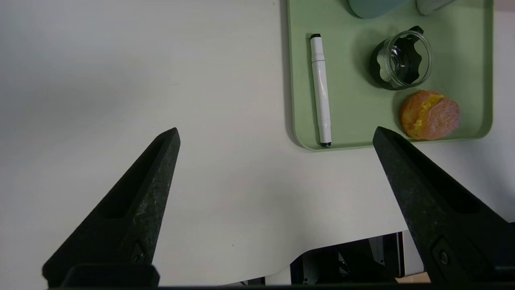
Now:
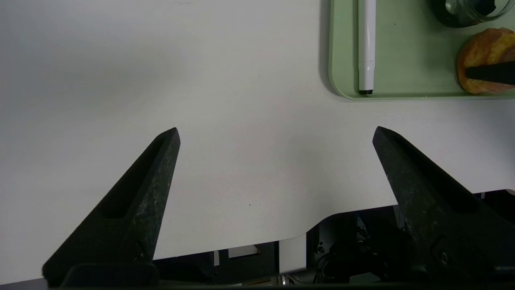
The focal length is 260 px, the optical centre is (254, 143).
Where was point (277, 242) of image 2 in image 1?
[263, 280]
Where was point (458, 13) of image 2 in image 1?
[389, 81]
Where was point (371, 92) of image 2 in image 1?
[329, 144]
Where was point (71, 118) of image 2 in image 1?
[82, 177]
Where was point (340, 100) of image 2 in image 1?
[304, 151]
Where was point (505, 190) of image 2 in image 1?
hidden
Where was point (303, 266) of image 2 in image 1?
out of view
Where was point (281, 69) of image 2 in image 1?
[254, 129]
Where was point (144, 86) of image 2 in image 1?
[143, 148]
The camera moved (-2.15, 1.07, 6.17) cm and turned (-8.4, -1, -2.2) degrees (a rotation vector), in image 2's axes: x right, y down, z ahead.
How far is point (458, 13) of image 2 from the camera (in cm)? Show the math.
Same point in image 1: (389, 81)
Lens distortion: small
Without the rotation = (389, 81) rotated by (8.4, 1, 2.2) degrees = (404, 44)
Shift in x = 404 - 458 = -54 px
Pixels from centre = 404 - 254 = 150 px
Depth = (focal length * move right - pixels from centre * move ahead) / shift = (260 * (-2.15) - 150 * 6.17) / (-54) = (-559 - 925.5) / (-54) = -1484.5 / (-54) = 27.5 cm
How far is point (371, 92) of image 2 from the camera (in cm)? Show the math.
Same point in image 1: (329, 144)
Lens distortion: small
Without the rotation = (329, 144) rotated by (8.4, 1, 2.2) degrees = (335, 109)
Shift in x = 335 - 371 = -36 px
Pixels from centre = 335 - 254 = 81 px
Depth = (focal length * move right - pixels from centre * move ahead) / shift = (260 * (-2.15) - 81 * 6.17) / (-36) = (-559 - 499.77) / (-36) = -1058.77 / (-36) = 29.4 cm
